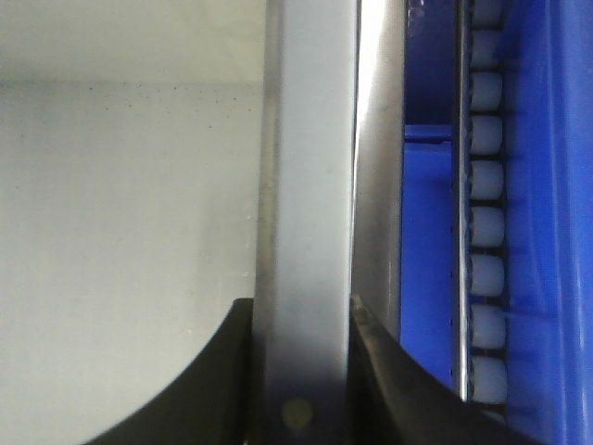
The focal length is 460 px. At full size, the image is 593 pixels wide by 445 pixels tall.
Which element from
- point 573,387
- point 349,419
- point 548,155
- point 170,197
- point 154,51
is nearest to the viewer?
point 349,419

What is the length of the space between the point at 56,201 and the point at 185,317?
11.9cm

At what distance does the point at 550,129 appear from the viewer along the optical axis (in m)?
0.22

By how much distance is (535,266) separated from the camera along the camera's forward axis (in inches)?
9.60

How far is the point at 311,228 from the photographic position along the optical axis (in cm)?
9.4

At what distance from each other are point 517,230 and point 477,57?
16.2cm

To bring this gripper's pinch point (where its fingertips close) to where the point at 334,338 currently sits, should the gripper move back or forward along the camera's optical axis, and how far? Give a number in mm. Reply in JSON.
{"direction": "back", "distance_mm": 27}

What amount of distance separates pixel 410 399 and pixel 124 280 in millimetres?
264

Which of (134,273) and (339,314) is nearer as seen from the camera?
(339,314)

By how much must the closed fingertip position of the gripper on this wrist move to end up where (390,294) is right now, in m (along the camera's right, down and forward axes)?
(0.045, 0.013, 0.106)

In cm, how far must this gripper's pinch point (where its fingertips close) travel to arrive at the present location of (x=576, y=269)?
12.9

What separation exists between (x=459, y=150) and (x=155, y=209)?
0.745ft

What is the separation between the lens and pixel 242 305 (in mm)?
115

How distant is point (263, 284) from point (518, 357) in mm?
237

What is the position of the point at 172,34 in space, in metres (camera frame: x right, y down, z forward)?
(-0.065, -0.089, 0.236)

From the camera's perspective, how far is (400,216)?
0.27 metres

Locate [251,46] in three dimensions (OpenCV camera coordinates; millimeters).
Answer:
(-25, -83, 236)

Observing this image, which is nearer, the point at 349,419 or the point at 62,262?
the point at 349,419

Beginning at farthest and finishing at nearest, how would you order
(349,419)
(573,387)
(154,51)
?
(154,51)
(573,387)
(349,419)

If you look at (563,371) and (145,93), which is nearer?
(563,371)

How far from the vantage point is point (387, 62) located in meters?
0.30

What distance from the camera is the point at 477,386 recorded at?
31.5 cm

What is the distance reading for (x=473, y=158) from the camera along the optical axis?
1.200ft

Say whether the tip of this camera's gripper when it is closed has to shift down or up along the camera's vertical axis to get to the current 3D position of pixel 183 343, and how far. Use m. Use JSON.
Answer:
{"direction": "down", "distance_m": 0.056}

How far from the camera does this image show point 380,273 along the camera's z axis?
23.8 cm

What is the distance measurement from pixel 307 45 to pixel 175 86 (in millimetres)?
230

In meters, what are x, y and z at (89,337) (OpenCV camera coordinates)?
(-0.136, 0.084, 0.298)
